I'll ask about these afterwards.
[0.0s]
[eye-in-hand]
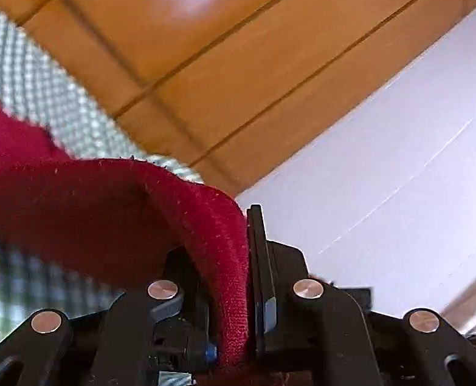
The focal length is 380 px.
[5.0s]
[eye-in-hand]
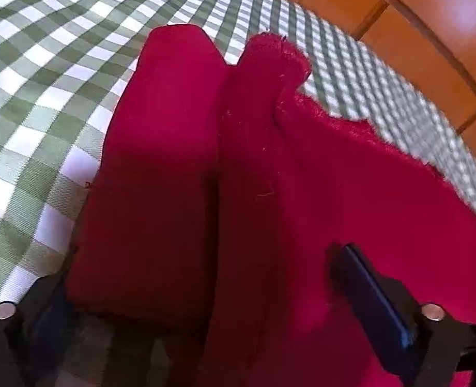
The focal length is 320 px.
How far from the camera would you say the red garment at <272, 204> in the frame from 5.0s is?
The depth is 11.9 centimetres.
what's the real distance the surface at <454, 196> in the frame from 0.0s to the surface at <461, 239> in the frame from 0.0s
roughly 16.9 centimetres
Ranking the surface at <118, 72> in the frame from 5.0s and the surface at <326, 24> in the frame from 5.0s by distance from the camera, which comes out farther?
The surface at <326, 24> in the frame from 5.0s, by depth.
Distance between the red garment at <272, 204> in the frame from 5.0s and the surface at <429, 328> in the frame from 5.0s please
The distance is about 7.2 centimetres.
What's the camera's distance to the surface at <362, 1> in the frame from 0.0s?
It's 102.9 centimetres away.
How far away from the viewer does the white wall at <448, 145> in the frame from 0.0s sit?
127.8 centimetres from the camera.
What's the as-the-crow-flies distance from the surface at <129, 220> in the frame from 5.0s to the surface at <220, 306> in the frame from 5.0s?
Roughly 4.0 centimetres.
